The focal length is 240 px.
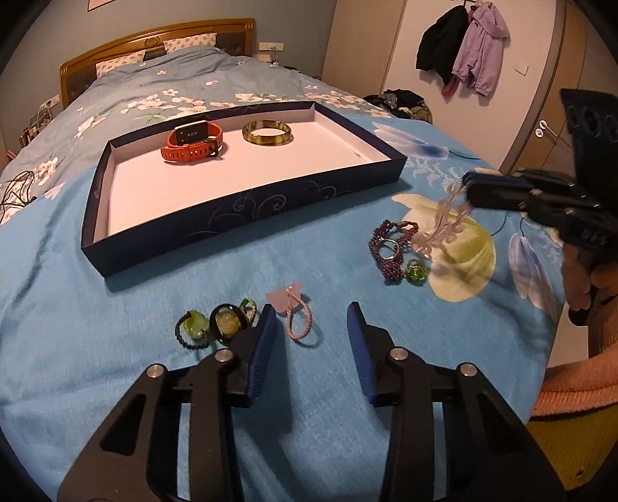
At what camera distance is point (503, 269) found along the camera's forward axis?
18.6 cm

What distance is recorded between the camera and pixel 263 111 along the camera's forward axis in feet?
0.92

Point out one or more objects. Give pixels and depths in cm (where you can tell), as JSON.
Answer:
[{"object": "pink hair tie", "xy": [296, 315]}, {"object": "purple bead bracelet", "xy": [390, 251]}, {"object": "bed", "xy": [116, 348]}, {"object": "dark blue tray", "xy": [247, 216], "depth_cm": 16.5}, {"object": "gold bangle", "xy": [267, 133]}, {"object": "orange watch", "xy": [192, 144]}]

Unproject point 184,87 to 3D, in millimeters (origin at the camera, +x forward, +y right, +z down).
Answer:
(675, -499, -635)

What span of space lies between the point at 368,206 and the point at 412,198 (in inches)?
2.43

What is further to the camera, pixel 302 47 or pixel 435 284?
pixel 302 47

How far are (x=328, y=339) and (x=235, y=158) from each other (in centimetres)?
19.8

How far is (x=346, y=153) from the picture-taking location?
0.885 feet

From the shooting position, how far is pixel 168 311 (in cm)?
11.7

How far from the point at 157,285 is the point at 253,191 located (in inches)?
3.46

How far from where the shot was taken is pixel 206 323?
0.371 feet

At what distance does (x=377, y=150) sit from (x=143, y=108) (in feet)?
1.90

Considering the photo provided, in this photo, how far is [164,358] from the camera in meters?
0.10

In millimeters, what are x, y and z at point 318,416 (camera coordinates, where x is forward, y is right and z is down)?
(96, 4, 83)

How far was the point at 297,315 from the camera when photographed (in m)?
0.13

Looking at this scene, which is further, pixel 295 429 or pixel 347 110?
pixel 347 110

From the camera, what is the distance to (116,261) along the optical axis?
11.7 centimetres

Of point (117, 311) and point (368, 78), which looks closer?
point (117, 311)
